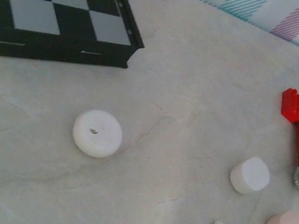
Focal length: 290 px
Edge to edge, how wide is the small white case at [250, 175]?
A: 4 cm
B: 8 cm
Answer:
A
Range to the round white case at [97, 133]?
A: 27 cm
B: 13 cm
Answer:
A
